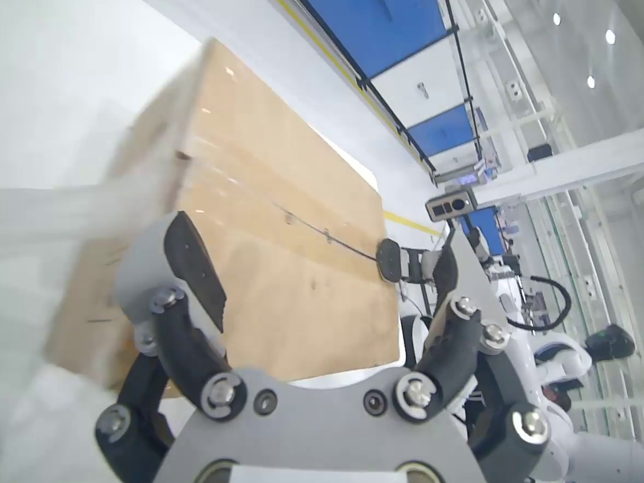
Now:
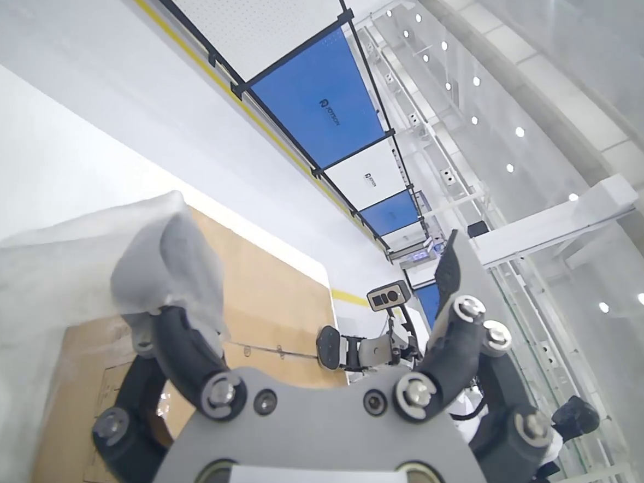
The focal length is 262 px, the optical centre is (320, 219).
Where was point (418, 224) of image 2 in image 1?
[471, 144]
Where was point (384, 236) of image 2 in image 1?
[431, 157]
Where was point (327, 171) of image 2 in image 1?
[374, 81]
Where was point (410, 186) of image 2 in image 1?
[469, 98]
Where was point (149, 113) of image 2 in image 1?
[185, 13]
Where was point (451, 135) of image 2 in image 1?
[525, 38]
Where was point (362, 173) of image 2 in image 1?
[415, 83]
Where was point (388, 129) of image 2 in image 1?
[451, 26]
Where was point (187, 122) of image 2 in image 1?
[224, 22]
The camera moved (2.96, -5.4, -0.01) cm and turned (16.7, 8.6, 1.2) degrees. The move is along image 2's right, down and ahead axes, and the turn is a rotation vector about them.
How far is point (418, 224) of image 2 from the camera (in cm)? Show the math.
Match in image 1: (471, 144)
Lens distortion: small
Without the rotation = (471, 144) rotated by (-16.7, -8.6, -1.2) degrees = (417, 222)
Disparity in y = 222 - 224 = -2 px, too small to triangulate
Estimated depth ≈ 503.8 cm
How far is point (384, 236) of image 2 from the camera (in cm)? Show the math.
Match in image 1: (431, 157)
Lens distortion: small
Without the rotation = (431, 157) rotated by (-16.7, -8.6, -1.2) degrees = (384, 234)
Disparity in y = 234 - 236 = -2 px, too small to triangulate
Estimated depth ≈ 522.0 cm
